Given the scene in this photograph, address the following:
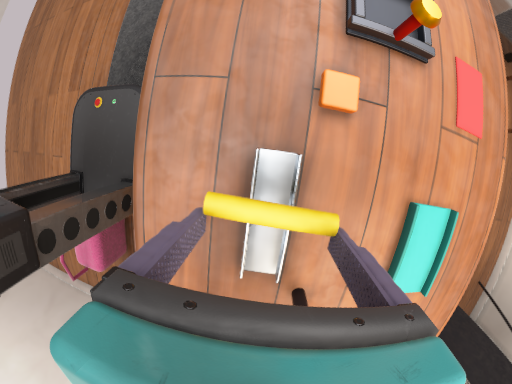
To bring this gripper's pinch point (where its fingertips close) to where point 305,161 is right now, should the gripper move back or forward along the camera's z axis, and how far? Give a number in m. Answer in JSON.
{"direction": "forward", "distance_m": 0.048}

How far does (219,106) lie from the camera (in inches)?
9.64

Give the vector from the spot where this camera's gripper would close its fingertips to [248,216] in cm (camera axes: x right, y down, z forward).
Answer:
(-1.8, -1.5, -1.8)

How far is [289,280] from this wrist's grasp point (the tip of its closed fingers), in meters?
0.123

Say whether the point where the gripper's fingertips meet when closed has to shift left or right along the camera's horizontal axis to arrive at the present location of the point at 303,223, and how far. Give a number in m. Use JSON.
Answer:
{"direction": "right", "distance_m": 0.029}

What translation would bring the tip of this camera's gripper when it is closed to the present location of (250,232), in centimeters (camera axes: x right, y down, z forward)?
(-1.9, 1.4, 6.5)

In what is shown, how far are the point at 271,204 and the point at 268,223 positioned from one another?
0.017 meters

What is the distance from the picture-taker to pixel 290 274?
28.4 centimetres

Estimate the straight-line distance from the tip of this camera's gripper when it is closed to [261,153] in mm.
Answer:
91

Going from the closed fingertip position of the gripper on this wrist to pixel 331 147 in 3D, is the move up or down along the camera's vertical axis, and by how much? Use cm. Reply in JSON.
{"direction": "up", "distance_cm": 8.8}

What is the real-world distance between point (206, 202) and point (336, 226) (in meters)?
0.115

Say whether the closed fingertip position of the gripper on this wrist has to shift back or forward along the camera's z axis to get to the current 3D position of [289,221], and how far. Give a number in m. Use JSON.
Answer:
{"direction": "back", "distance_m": 0.019}

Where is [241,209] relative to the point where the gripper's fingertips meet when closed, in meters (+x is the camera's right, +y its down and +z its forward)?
(-0.024, -0.021, -0.019)

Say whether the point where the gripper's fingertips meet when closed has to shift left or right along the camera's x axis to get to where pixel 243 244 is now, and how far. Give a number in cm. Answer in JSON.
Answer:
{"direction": "left", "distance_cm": 2.7}

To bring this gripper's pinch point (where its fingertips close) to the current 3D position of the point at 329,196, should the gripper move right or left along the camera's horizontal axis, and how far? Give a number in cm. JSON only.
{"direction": "right", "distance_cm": 7.7}

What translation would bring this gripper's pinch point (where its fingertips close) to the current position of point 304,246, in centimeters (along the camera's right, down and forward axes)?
(5.0, 3.4, 7.0)

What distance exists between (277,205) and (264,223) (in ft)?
0.063

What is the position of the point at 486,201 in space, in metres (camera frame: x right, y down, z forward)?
(0.415, 0.017, 0.243)

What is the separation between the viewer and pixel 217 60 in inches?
9.17

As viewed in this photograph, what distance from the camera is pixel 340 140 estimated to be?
245mm
